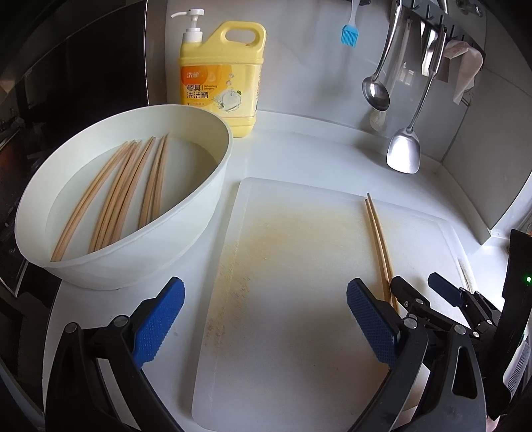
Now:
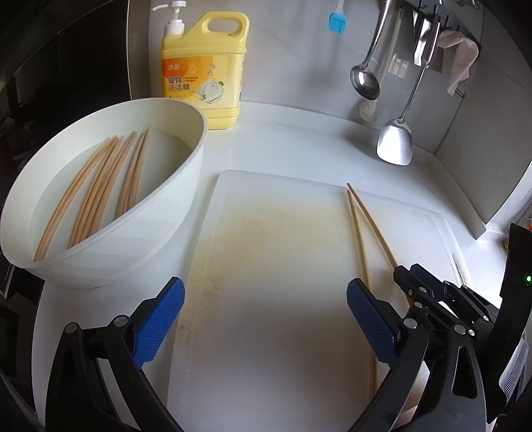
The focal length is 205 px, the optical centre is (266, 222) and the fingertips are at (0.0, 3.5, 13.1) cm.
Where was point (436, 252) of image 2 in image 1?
[443, 257]
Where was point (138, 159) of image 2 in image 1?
[160, 164]
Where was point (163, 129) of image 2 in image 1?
[182, 135]
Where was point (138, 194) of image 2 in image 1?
[162, 198]
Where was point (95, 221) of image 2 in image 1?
[119, 223]
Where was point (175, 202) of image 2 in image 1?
[206, 208]
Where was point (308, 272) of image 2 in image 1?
[326, 275]
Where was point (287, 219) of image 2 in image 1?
[306, 225]
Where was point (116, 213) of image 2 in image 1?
[141, 216]
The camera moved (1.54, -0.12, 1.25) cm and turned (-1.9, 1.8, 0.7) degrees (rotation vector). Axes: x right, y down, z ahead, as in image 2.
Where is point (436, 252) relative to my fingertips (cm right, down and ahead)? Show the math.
Same point in image 1: (443, 257)
Lens distortion: too large to triangulate
Depth by eye ≈ 21.1 cm
Right of the camera ≈ 24.0 cm
Down from the camera ≈ 4.2 cm
From the fingertips = (right, down, depth) - fingertips = (24.0, 4.2, 21.1) - (0.0, 3.5, 13.1) = (24.0, 0.7, 8.0) cm
If I closed now, would that point be between the fingertips? no
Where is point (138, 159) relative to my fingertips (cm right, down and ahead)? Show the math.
Same point in image 1: (160, 164)
Lens distortion: too large to triangulate
Depth by eye ≈ 21.1 cm
Right of the camera ≈ -16.0 cm
Down from the camera ≈ -7.8 cm
From the fingertips = (right, down, depth) - fingertips = (-16.0, -7.8, 21.1) - (0.0, 3.5, 13.1) = (-16.0, -11.3, 8.0) cm
If I closed now, would that point be between the fingertips? no
